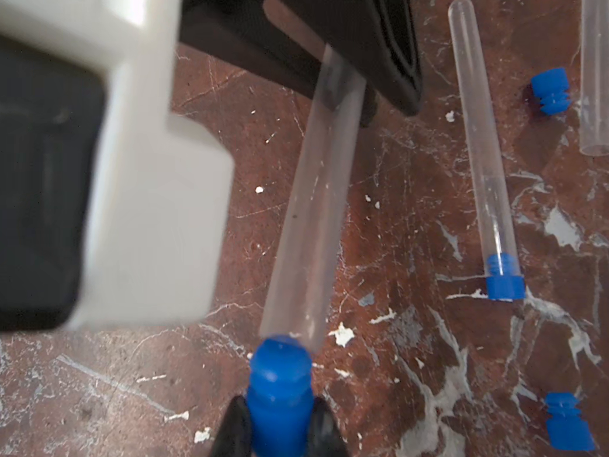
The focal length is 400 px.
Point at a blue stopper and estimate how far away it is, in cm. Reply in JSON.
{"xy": [278, 412], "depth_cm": 8.4}
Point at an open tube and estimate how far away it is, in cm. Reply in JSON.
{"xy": [598, 29], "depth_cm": 22.4}
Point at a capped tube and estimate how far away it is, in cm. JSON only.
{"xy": [480, 125], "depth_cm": 21.1}
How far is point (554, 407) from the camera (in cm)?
17.7
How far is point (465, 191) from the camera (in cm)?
21.2
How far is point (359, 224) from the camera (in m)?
0.211
